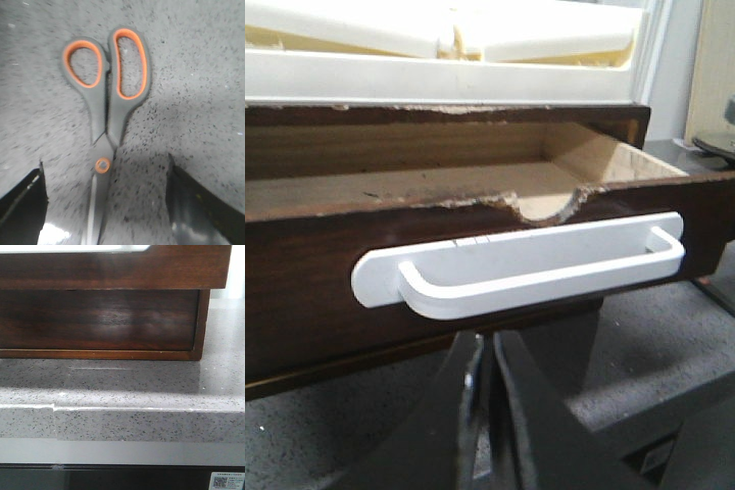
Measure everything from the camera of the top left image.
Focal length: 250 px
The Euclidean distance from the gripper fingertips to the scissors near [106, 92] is 10cm.
